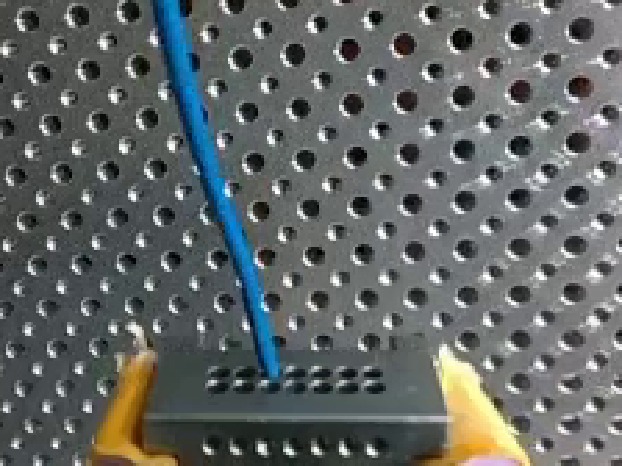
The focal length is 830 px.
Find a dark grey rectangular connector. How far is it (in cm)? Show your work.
Position in the image: (351, 417)
Edges: (148, 406), (442, 406)
Apparent size = 442 - 148 = 294 px
Actual size ≈ 4.0 cm
Depth = focal length · actual size / apparent size = 830 · 4.0 / 294 = 11.3 cm
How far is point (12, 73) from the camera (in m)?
0.33
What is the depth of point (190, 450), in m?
0.11
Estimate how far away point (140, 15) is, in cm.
31.4
